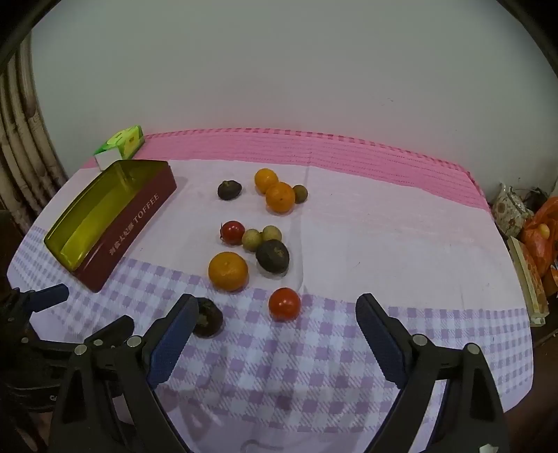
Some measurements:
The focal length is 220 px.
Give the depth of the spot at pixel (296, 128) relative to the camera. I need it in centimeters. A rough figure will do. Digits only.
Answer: 47
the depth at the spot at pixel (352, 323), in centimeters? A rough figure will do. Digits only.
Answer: 20
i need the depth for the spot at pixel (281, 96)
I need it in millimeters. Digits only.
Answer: 417
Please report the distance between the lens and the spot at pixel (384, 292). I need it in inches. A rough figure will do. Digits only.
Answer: 9
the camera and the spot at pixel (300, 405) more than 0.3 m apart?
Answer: No
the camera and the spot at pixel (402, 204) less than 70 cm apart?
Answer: Yes
